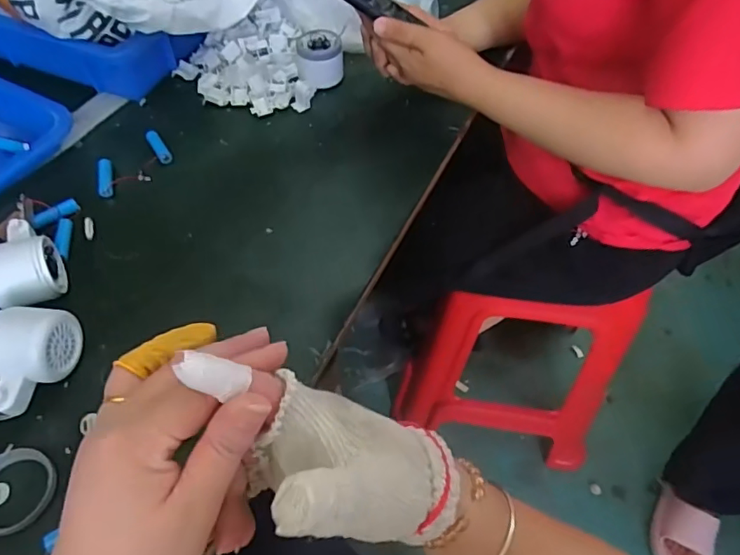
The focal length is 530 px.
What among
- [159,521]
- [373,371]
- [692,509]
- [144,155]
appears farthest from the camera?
[373,371]

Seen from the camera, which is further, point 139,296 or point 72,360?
point 139,296

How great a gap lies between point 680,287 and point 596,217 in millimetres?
858

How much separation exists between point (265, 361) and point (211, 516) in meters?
0.071

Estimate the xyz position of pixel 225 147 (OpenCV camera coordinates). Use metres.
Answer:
(-0.168, -0.151, 0.615)

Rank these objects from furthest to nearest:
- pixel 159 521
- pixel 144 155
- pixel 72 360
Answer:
pixel 144 155
pixel 72 360
pixel 159 521

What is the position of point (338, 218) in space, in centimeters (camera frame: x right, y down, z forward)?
(-3.3, -6.1, 55.1)

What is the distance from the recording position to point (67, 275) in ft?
1.605

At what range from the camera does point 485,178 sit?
75.0 centimetres

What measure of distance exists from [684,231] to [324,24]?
1.746 ft

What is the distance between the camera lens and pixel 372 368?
119.3 centimetres

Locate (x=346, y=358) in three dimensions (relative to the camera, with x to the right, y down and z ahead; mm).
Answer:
(-52, 180, 1177)

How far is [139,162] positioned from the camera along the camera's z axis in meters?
0.587

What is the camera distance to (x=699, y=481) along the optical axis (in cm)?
99.9

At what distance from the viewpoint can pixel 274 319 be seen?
468 mm

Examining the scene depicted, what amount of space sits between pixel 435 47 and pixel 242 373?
16.81 inches

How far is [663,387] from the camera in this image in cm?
123.3

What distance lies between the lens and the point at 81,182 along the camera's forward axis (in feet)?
1.834

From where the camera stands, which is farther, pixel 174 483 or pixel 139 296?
pixel 139 296

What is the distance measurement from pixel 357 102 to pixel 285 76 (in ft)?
0.314

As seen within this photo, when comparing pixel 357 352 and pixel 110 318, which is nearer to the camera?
pixel 110 318

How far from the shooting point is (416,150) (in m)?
0.621

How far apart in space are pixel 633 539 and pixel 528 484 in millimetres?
220
